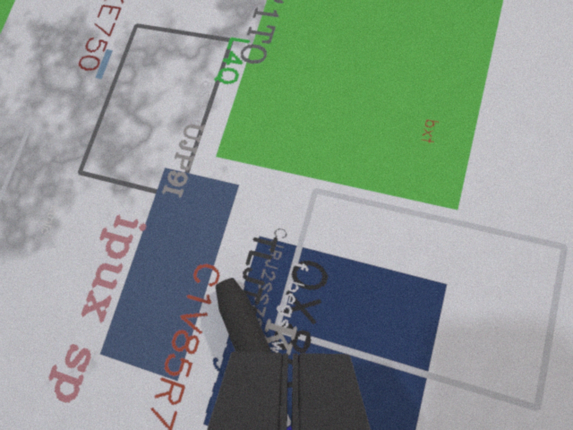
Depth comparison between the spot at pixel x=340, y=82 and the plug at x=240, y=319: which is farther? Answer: The spot at pixel x=340, y=82.
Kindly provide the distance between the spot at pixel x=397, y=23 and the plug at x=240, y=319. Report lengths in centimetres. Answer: 10.7 cm.
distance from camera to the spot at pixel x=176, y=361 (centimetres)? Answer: 13.9 cm.
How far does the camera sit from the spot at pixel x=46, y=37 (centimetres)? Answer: 17.8 cm.
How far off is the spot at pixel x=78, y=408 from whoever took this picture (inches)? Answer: 5.5 in.
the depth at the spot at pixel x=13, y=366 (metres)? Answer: 0.148 m.
